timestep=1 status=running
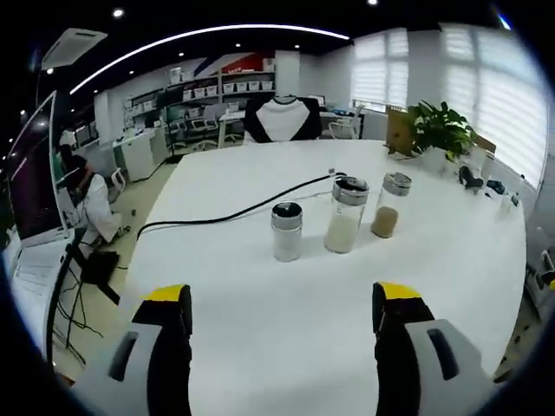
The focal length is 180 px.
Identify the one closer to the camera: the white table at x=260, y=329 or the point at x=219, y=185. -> white table at x=260, y=329
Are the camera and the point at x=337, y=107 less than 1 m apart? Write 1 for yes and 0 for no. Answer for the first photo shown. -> 0
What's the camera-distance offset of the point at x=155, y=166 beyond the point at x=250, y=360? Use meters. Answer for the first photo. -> 2.6
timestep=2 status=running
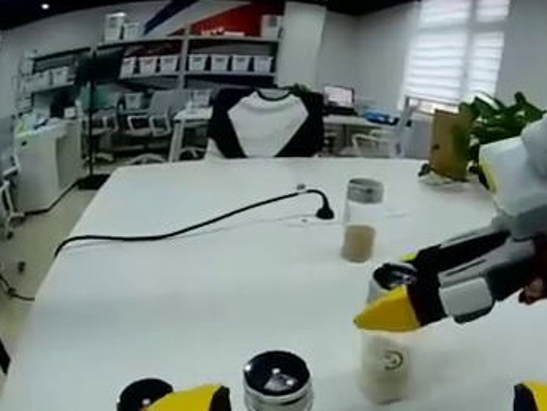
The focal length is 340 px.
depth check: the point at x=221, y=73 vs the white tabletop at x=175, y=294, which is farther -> point at x=221, y=73
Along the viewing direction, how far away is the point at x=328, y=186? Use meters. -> 0.9
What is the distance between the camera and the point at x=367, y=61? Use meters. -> 4.8
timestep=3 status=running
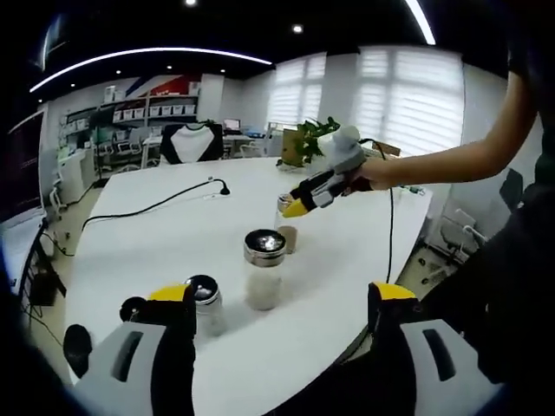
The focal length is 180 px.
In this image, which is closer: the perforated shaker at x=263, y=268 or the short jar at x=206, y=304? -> short jar
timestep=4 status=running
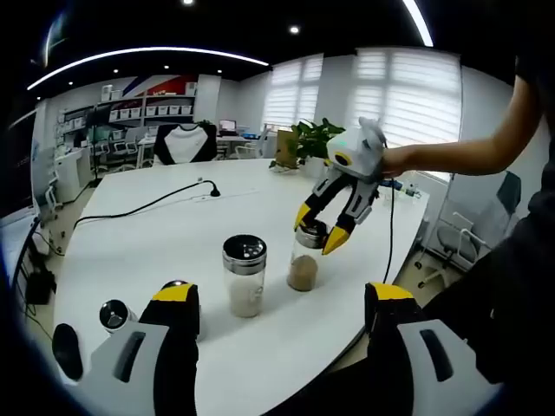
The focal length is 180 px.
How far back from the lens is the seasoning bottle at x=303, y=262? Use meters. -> 0.3
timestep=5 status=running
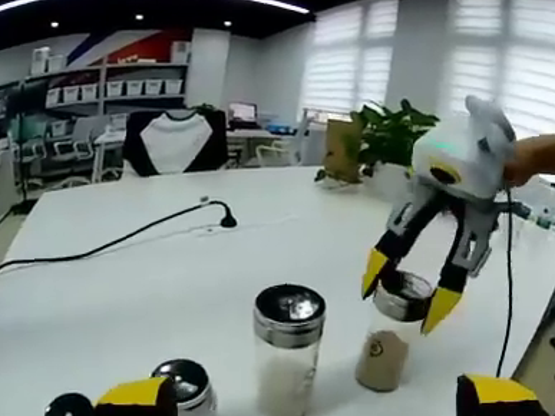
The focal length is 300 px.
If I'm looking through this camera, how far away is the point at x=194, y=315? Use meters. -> 0.4
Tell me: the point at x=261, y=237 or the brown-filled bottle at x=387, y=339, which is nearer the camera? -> brown-filled bottle at x=387, y=339
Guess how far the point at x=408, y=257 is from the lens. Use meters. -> 0.6
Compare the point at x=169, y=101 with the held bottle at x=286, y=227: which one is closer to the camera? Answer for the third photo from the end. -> held bottle at x=286, y=227
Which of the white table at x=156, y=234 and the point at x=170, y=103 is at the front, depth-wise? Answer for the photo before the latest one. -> white table at x=156, y=234
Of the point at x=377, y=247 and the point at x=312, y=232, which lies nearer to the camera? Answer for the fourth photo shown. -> point at x=312, y=232
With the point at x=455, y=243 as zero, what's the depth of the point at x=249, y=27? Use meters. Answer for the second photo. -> 4.4
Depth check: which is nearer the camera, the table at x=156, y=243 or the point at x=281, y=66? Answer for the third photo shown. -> table at x=156, y=243
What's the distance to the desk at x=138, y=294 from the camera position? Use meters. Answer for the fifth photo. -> 0.4
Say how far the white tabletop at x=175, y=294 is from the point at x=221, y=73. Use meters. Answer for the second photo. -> 4.8
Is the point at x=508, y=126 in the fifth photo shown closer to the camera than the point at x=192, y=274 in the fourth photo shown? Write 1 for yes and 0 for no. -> 1
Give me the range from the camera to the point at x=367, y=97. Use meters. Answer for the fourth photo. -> 2.1
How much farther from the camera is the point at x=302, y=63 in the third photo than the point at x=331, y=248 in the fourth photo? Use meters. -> 2.6
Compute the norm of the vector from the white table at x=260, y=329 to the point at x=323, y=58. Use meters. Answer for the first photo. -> 5.8
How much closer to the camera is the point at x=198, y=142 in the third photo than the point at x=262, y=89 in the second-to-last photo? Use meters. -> 2.7
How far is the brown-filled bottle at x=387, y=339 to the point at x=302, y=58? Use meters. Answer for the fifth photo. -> 4.6
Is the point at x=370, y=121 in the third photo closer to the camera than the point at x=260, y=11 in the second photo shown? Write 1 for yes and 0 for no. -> 1
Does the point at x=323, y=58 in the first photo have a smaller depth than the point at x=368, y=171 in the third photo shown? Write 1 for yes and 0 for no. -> 0
